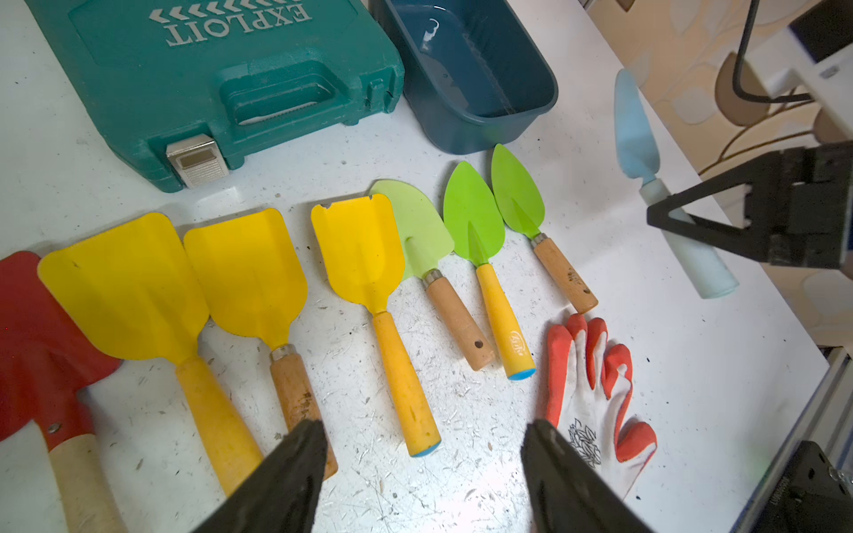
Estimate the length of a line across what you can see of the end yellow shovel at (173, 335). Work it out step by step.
Physical span ≈ 15.8 cm
Edges: (94, 236), (246, 426)
Apparent span = √((246 − 94)² + (426 − 236)²) = 243 px
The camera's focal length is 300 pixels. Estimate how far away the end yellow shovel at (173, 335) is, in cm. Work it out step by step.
Depth = focal length × physical span / apparent span = 300 × 15.8 / 243 = 19.5 cm
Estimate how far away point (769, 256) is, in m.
0.194
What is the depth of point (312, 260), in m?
0.261
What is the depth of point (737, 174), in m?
0.208
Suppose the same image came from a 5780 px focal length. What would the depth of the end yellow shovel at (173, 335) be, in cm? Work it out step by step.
Depth = focal length × physical span / apparent span = 5780 × 15.8 / 243 = 375.8 cm
